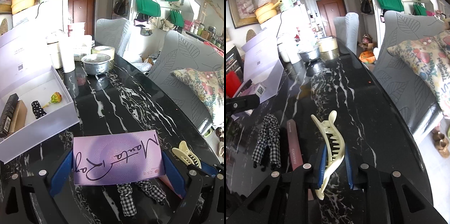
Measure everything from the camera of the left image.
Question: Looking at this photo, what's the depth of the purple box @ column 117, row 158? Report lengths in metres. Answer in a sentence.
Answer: The purple box @ column 117, row 158 has a depth from the camera of 0.097 metres.

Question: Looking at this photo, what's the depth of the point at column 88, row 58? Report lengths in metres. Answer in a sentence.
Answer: The point at column 88, row 58 has a depth from the camera of 0.357 metres.

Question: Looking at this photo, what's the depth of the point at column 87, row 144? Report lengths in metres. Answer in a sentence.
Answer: The point at column 87, row 144 has a depth from the camera of 0.104 metres.

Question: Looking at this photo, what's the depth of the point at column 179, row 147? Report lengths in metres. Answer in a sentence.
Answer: The point at column 179, row 147 has a depth from the camera of 0.178 metres.

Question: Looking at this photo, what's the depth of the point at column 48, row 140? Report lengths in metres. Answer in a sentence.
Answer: The point at column 48, row 140 has a depth from the camera of 0.195 metres.

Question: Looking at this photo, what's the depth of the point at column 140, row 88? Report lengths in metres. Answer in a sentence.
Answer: The point at column 140, row 88 has a depth from the camera of 0.320 metres.

